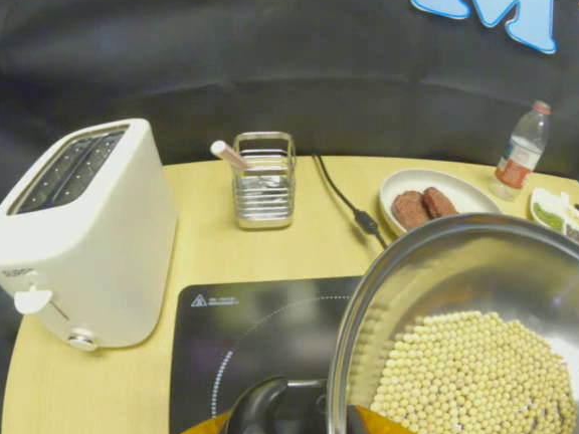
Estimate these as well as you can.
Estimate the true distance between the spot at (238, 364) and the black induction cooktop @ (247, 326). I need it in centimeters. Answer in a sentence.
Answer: The actual distance between the spot at (238, 364) and the black induction cooktop @ (247, 326) is close to 3.9 centimeters.
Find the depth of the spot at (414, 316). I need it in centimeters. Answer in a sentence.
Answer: In camera coordinates, the spot at (414, 316) has a depth of 20.1 centimeters.
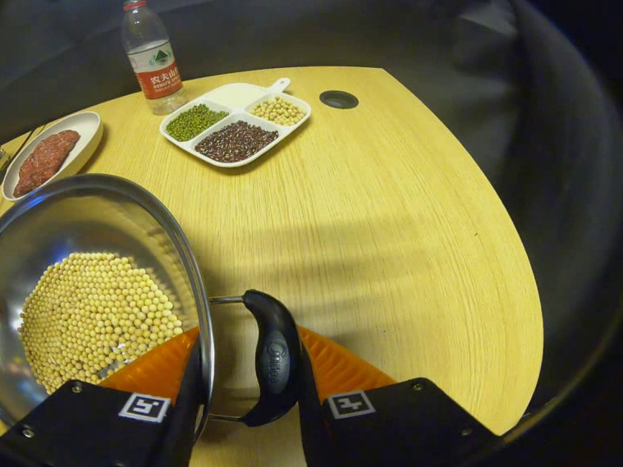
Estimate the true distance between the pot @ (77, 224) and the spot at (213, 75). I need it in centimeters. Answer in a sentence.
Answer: The actual distance between the pot @ (77, 224) and the spot at (213, 75) is close to 38.4 centimeters.
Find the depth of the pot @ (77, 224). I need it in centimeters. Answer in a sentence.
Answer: In camera coordinates, the pot @ (77, 224) has a depth of 16.2 centimeters.
